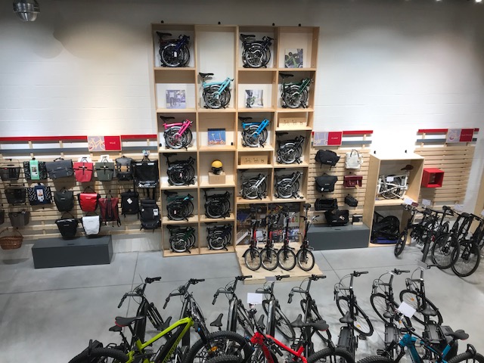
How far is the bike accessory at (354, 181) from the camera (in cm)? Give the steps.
Edges: (343, 181), (362, 181)
Real size ≈ 40.4 cm
Size in pixels = 362 - 343 = 19 px
Focal length ≈ 390 px
Depth = focal length * real size / size in pixels = 390 * 40.4 / 19 = 829.3 cm
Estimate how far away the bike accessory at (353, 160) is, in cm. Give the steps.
Edges: (353, 149), (353, 169)
Real size ≈ 42.0 cm
Size in pixels = 169 - 149 = 20 px
Depth = focal length * real size / size in pixels = 390 * 42.0 / 20 = 819.0 cm
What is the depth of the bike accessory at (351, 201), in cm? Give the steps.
Edges: (344, 196), (357, 205)
Real size ≈ 31.6 cm
Size in pixels = sqrt((357 - 344)^2 + (205 - 196)^2) = 16 px
Depth = focal length * real size / size in pixels = 390 * 31.6 / 16 = 770.2 cm
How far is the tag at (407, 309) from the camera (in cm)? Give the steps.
Edges: (399, 305), (413, 314)
Real size ≈ 18.1 cm
Size in pixels = sqrt((413 - 399)^2 + (314 - 305)^2) = 17 px
Depth = focal length * real size / size in pixels = 390 * 18.1 / 17 = 415.2 cm
